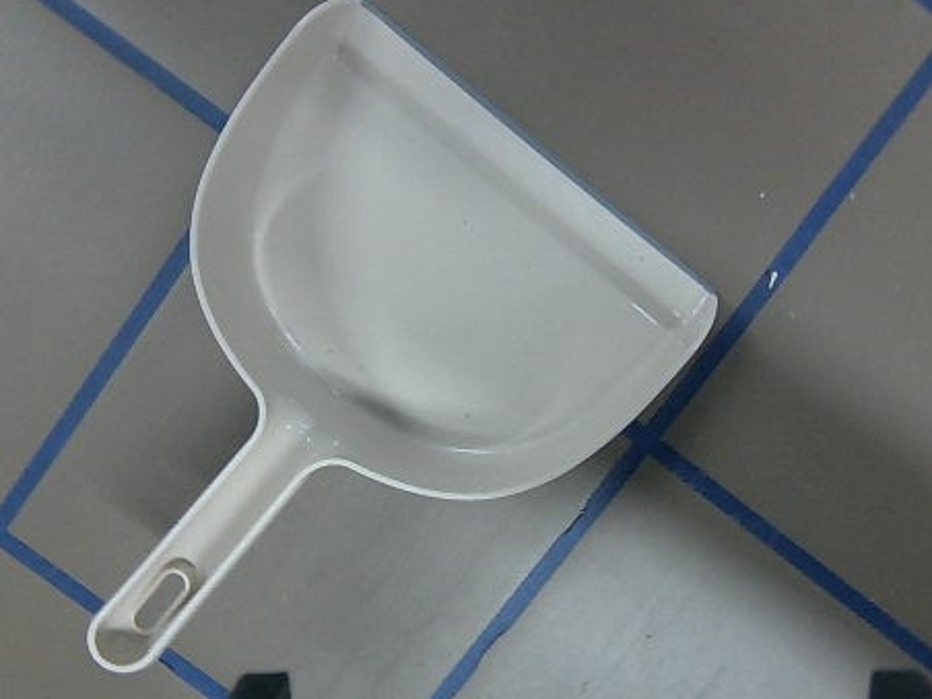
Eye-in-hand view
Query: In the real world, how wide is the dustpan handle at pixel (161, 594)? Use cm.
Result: 2.8
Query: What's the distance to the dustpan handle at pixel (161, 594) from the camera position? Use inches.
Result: 16.1
